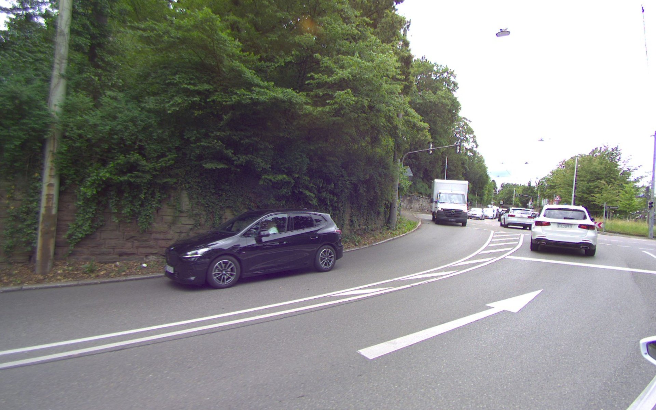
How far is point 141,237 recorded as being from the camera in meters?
8.70

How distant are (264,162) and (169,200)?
275cm

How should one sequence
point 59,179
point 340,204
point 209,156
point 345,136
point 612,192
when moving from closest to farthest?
point 59,179
point 209,156
point 340,204
point 345,136
point 612,192

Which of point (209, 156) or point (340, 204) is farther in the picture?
point (340, 204)

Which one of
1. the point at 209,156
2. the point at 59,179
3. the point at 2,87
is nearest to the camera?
the point at 2,87

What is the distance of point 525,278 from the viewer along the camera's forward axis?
23.8 feet

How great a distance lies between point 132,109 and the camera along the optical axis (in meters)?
7.91

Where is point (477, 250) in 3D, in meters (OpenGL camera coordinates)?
(4.91, -1.40, -11.24)

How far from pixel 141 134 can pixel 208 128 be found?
5.25ft

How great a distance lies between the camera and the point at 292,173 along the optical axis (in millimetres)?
10388

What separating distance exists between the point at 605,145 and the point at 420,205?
2653 cm

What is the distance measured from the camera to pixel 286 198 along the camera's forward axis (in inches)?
452

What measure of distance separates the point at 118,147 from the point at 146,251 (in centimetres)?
260

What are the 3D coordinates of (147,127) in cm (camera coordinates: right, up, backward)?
(-453, 189, -830)

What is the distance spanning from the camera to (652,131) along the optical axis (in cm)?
2910

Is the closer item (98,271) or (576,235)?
(98,271)

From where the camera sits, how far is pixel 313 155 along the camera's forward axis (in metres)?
11.5

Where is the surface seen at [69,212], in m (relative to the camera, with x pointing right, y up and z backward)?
(-6.15, -0.12, -7.92)

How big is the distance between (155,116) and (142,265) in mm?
3565

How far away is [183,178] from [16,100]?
3.64 metres

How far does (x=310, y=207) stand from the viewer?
12289 mm

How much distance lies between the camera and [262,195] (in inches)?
423
